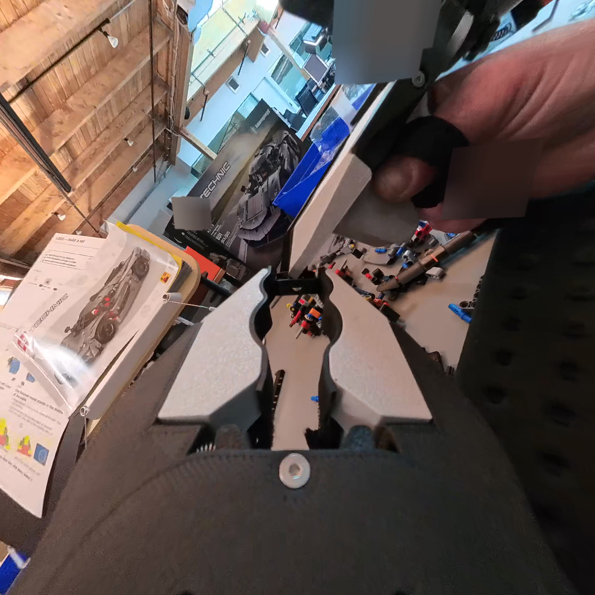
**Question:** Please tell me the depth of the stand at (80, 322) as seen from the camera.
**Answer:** 39.6 centimetres or so.

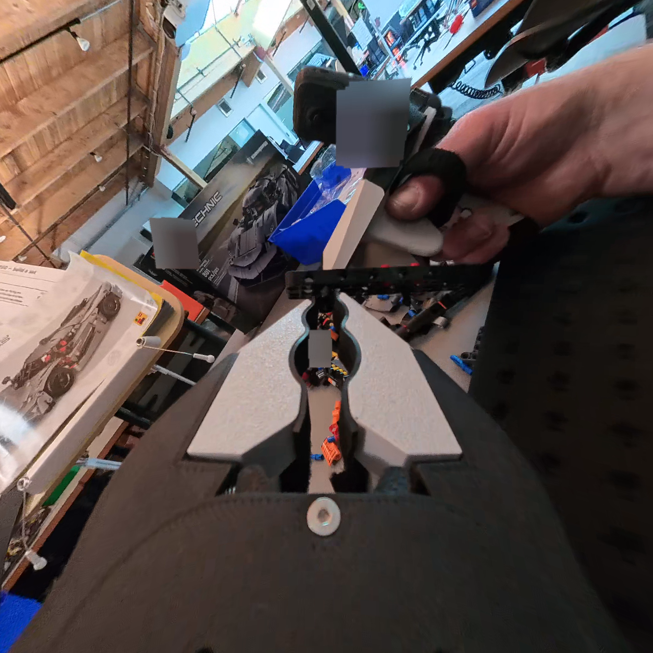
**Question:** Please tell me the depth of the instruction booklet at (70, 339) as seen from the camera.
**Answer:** 37.3 centimetres or so.

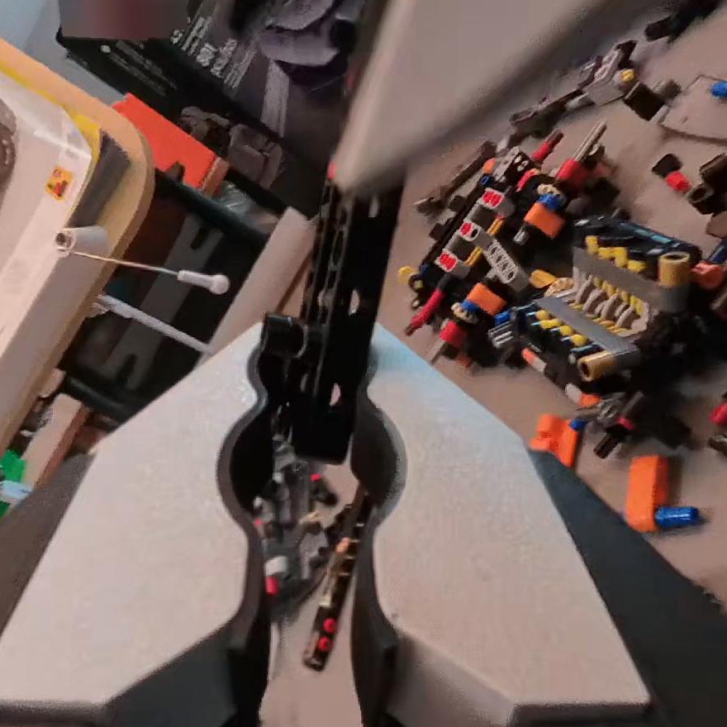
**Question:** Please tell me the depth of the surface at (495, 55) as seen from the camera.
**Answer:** 7.1 centimetres or so.

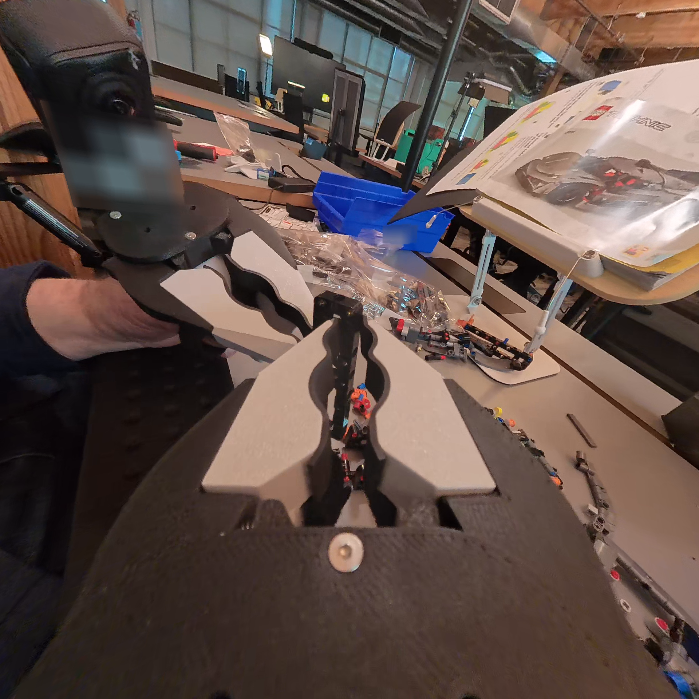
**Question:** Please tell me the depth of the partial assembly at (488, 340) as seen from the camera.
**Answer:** 43.8 centimetres or so.

